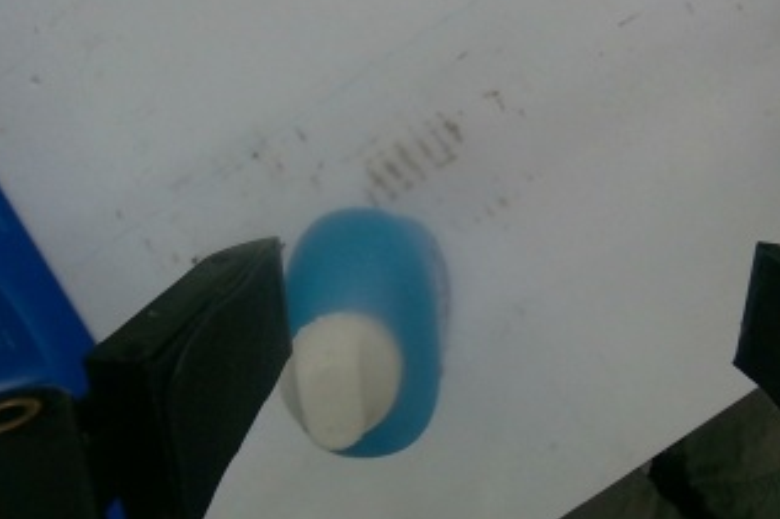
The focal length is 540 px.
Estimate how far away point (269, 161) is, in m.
0.335
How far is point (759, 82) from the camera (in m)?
0.337
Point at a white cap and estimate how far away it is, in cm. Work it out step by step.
Position in the image: (343, 367)
Opposite edges: (293, 415), (389, 335)
Span in the image = √((389 - 293)² + (415 - 335)²) = 125 px
Physical span ≈ 3.3 cm
Distance from the camera = focal length × physical span / span in the image = 540 × 3.3 / 125 = 14.3 cm
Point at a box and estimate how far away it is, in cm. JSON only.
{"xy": [13, 340], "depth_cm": 27.7}
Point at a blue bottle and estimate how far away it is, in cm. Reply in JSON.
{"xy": [365, 269], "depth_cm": 16.8}
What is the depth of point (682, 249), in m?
0.335
